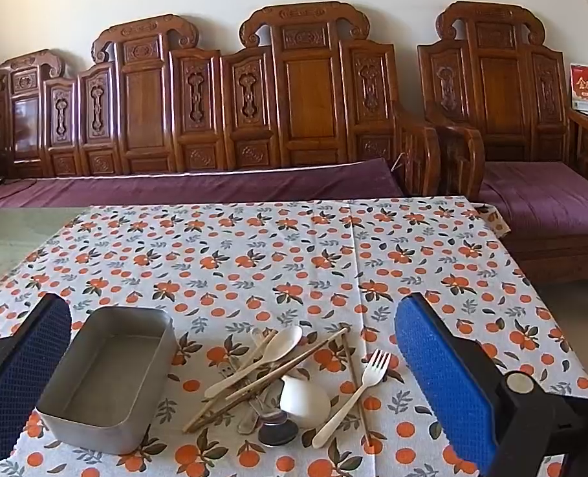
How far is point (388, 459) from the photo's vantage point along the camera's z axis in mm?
361

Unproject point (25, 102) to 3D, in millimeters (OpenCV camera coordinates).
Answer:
(-1359, -671, 1608)

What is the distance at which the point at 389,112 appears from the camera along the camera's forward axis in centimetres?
148.2

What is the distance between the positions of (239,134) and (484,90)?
1.038 m

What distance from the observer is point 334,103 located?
1.492 metres

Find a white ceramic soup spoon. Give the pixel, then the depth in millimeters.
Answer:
(304, 399), 420 millimeters

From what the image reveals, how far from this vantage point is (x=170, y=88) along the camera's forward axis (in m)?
1.530

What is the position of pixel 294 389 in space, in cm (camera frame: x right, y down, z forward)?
(0.4, 17.3, 43.3)

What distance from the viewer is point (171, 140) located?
158.5 cm

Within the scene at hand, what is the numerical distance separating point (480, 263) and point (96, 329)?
641 millimetres

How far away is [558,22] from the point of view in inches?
51.84

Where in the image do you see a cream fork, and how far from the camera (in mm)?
(356, 392), 442 mm

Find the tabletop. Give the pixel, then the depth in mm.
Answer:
(431,269), 668 mm

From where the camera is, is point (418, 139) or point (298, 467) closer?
point (298, 467)

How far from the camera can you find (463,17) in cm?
133.6

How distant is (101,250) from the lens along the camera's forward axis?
78.1 cm

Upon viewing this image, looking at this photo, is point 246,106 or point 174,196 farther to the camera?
point 246,106

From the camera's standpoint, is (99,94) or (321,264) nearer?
(321,264)

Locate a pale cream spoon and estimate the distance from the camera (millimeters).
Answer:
(259,363), 490 millimeters

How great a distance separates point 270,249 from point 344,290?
0.192 metres

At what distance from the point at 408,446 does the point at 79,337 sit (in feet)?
1.393
